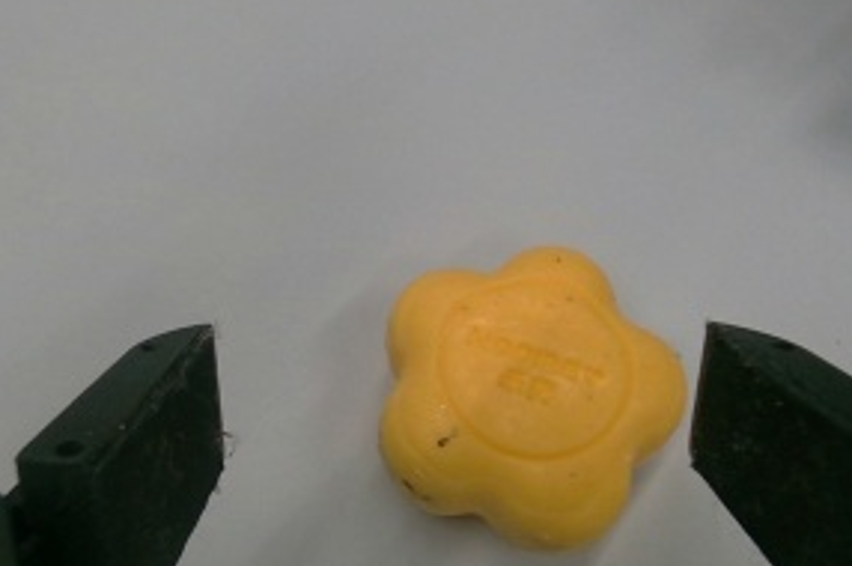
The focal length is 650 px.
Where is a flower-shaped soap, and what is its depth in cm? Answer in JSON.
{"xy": [537, 397], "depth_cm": 12.6}
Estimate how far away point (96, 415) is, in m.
0.07
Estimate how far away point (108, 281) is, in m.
0.18
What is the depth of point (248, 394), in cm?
16.3
